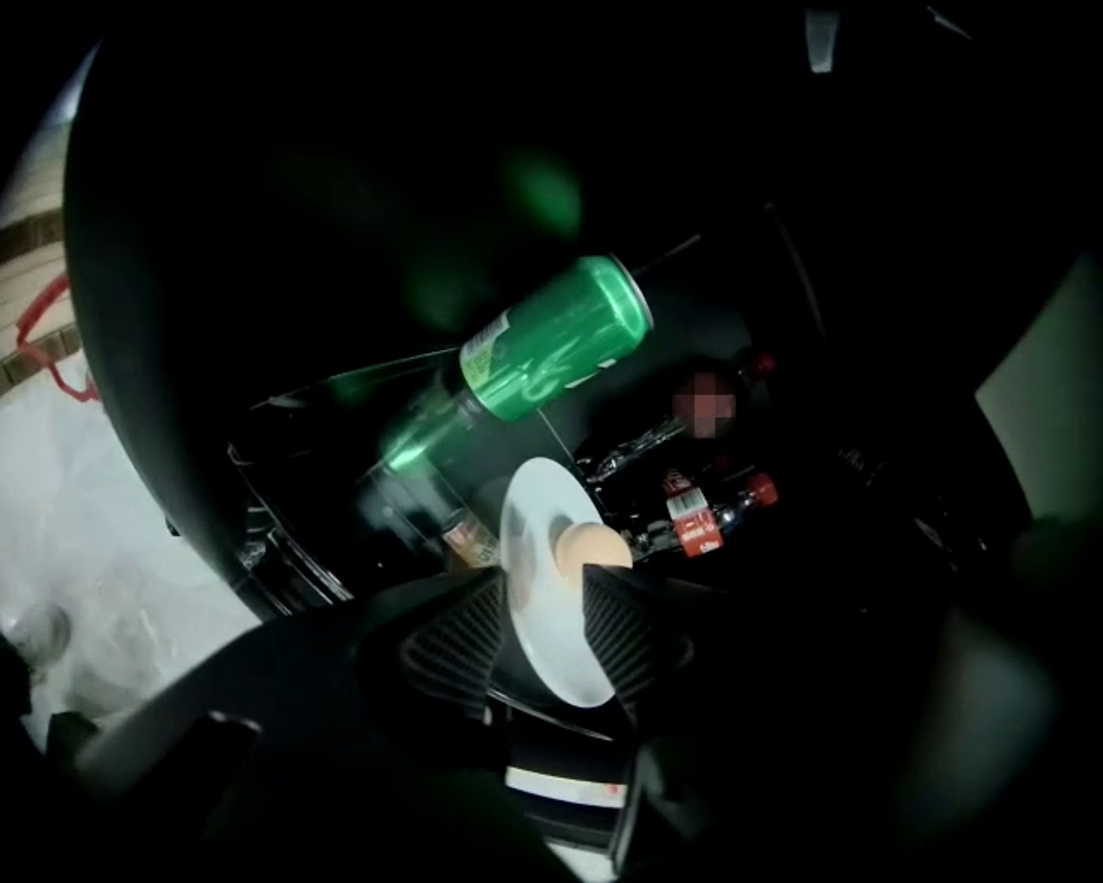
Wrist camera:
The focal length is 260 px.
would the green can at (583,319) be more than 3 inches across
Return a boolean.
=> false
